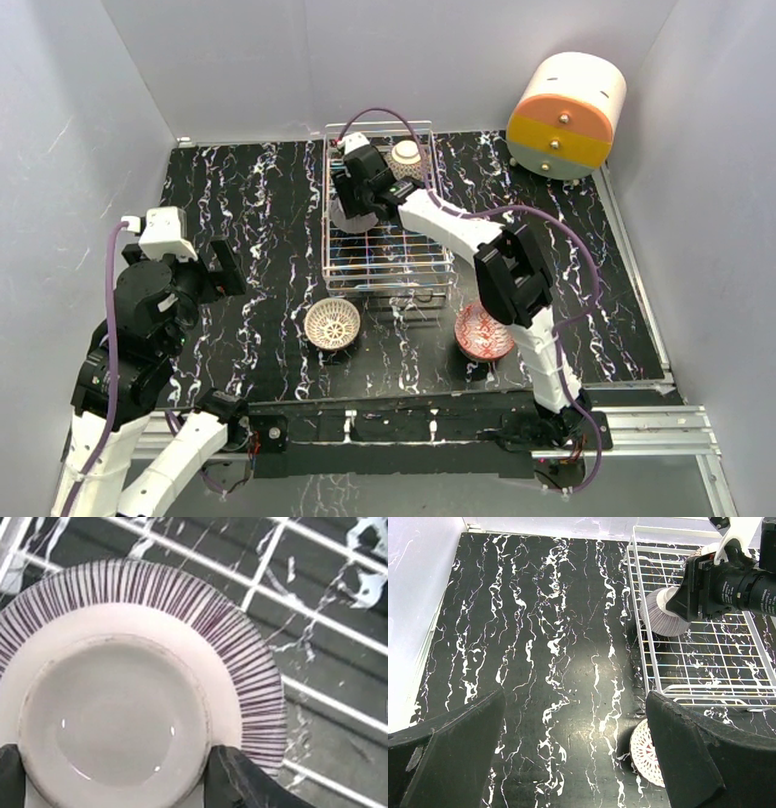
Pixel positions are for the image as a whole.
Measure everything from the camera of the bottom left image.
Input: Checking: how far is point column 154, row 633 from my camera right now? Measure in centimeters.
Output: 15.4 cm
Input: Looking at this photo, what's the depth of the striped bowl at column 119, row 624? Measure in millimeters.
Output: 154 mm
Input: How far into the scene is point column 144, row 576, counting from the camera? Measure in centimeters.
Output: 16.5 cm
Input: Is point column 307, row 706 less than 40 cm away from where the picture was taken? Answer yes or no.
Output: Yes
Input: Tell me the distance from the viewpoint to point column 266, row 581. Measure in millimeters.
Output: 253 mm
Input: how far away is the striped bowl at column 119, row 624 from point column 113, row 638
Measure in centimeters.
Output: 1.1 cm
